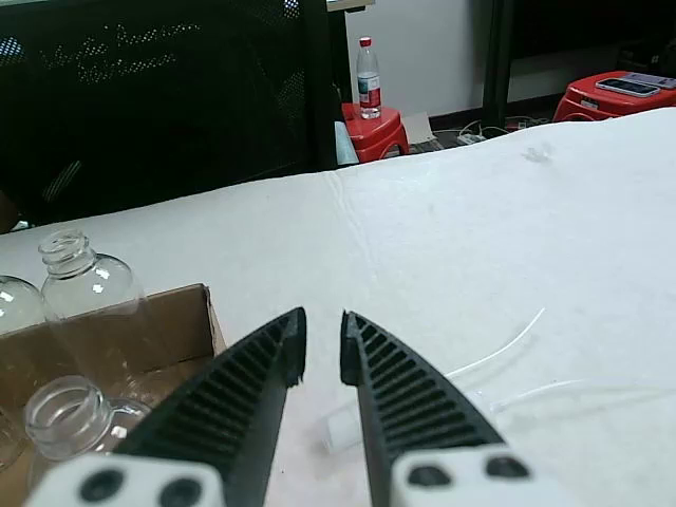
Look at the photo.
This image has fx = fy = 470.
Relative to the surface at [628, 239], the surface at [432, 137] is further back by 180 centimetres.
The surface at [432, 137] lies at a distance from the surface at [2, 434] of about 206 centimetres.
As the crow flies, the surface at [475, 484] to the surface at [465, 419] is 2 centimetres.
